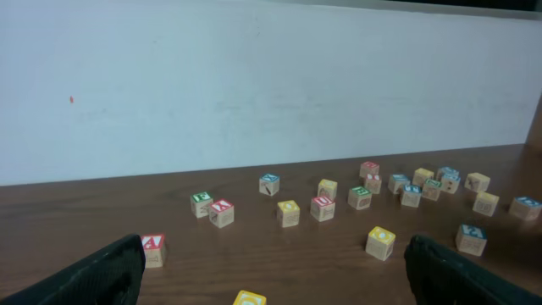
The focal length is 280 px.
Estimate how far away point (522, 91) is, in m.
0.799
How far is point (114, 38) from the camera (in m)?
0.503
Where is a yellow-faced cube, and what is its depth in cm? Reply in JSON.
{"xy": [289, 211], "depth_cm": 43.8}
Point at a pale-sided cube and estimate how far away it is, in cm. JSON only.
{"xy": [471, 240], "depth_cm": 39.3}
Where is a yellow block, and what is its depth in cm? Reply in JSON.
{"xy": [384, 236], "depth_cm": 38.5}
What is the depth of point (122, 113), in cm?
55.2
